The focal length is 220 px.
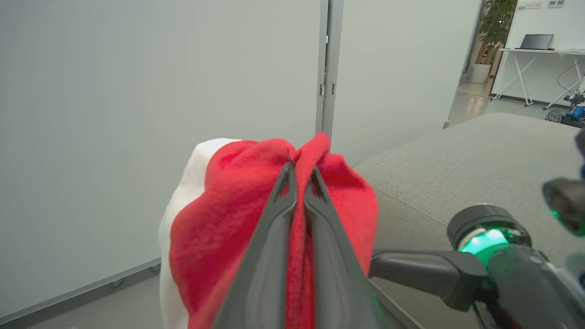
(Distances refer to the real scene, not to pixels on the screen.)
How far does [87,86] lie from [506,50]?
4348 millimetres

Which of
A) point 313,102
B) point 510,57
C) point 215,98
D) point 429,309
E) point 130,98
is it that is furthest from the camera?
point 510,57

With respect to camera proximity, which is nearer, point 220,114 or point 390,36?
point 220,114

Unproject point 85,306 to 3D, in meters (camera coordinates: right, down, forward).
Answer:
(-0.537, 0.388, 0.537)

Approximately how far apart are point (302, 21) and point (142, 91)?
427mm

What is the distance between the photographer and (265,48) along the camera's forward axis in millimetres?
557

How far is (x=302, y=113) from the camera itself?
0.701 m

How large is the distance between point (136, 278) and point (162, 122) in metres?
0.476

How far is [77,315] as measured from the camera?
515 mm

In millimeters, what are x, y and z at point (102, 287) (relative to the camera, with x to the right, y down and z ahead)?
(-528, 363, 587)

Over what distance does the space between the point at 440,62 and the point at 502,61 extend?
318.8 centimetres

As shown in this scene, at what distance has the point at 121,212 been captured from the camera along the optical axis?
505 millimetres

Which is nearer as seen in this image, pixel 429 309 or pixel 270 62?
pixel 429 309

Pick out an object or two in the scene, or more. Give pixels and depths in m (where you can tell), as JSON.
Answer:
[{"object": "laptop", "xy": [535, 41], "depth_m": 2.662}, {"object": "white desk", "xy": [517, 53], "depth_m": 2.866}, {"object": "potted plant", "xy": [496, 20]}]

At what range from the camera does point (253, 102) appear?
593 mm

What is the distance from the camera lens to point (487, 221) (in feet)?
0.428

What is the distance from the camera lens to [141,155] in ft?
1.599

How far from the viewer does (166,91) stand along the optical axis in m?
0.469
